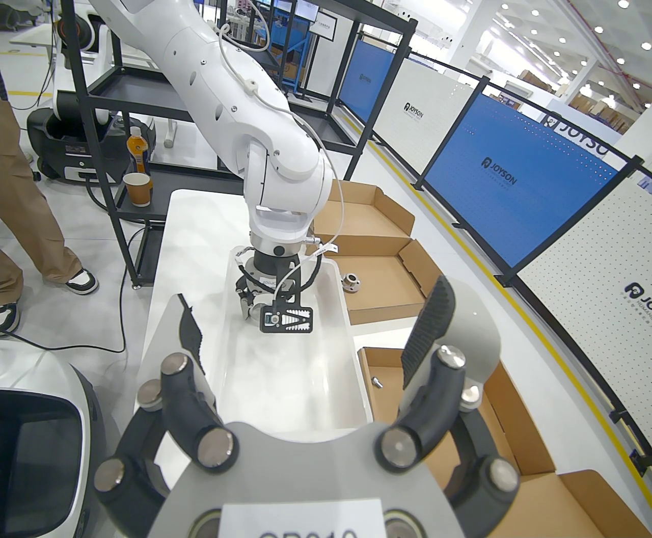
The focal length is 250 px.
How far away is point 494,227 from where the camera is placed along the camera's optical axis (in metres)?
1.939

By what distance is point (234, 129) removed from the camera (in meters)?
0.253

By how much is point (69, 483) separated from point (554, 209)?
8.379 feet

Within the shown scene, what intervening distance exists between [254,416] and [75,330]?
0.865 m

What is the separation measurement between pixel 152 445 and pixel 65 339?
1.071 metres

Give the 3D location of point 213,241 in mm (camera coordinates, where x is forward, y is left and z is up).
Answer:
(530, 216, 48)

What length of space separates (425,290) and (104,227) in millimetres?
1353

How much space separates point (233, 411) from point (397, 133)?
3256mm

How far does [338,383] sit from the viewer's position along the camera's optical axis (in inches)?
14.96

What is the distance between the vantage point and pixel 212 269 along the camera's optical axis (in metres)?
0.481

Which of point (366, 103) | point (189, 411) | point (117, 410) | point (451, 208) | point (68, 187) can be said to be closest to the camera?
point (189, 411)

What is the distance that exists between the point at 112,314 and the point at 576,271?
2.498 metres

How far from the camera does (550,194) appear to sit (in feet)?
5.228

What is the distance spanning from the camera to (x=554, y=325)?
1525 millimetres

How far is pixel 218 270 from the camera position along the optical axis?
1.586ft

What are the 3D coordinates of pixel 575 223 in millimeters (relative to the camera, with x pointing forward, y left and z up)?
(1496, -1741, 268)

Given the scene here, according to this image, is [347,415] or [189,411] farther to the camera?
[347,415]

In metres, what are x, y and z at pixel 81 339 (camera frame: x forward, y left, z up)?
(0.803, 0.775, -0.252)

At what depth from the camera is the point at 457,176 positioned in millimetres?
2243

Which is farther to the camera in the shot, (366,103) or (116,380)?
(366,103)

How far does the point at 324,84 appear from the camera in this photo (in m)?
3.437

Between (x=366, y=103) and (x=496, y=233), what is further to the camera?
(x=366, y=103)

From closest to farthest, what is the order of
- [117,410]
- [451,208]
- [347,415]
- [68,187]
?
[347,415] < [117,410] < [68,187] < [451,208]
